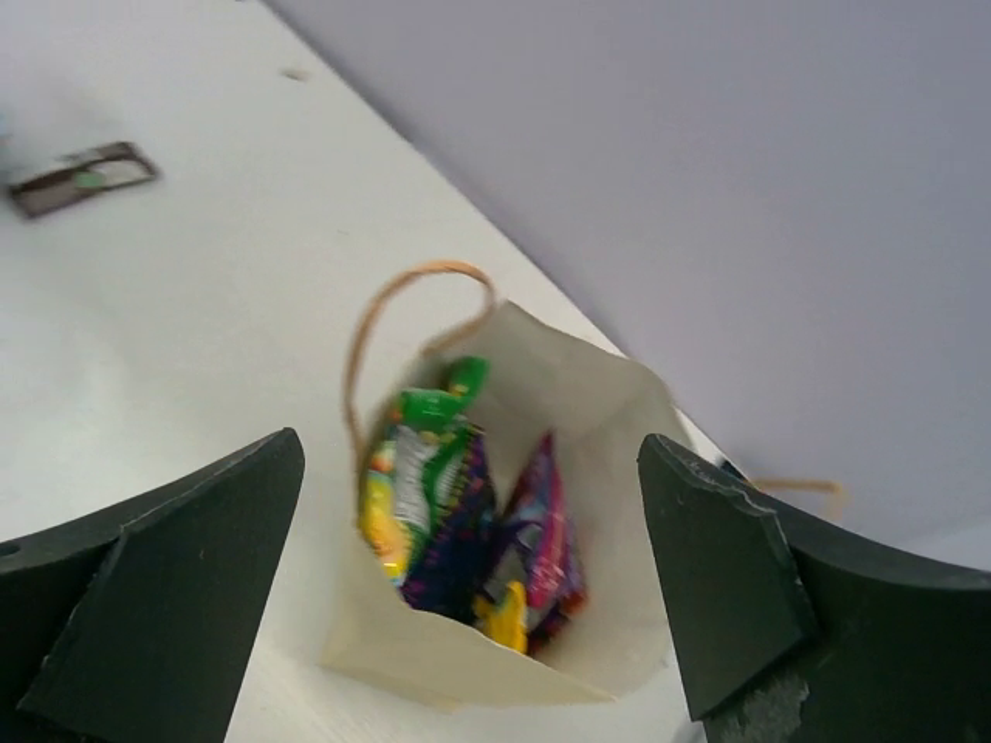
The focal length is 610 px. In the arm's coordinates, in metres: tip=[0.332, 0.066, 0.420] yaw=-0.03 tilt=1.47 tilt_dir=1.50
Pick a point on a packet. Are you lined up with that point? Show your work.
Packet: at (408, 491)
Where the gripper would land, going straight down: (316, 666)
Offset right in the picture ~ 0.019 m
Offset up in the picture ~ 0.062 m
Picture right, in the arm's axes = (cos(yaw), sin(yaw)) = (cos(-0.03), sin(-0.03)) = (1.000, -0.030)
Picture up, in the arm's axes = (-sin(yaw), cos(yaw)) = (0.030, 1.000)
Move = offset right * picture right + offset up * picture up = 0.019 * (1.000, -0.030) + 0.062 * (0.030, 1.000) = (0.021, 0.061) m
Goal = tip + move = (0.332, 0.066) + (0.021, 0.061) = (0.353, 0.127) m
Length of the move = sqrt(0.021**2 + 0.061**2) = 0.065 m
Lined up (within 0.02 m)? 0.065 >= 0.02, so no
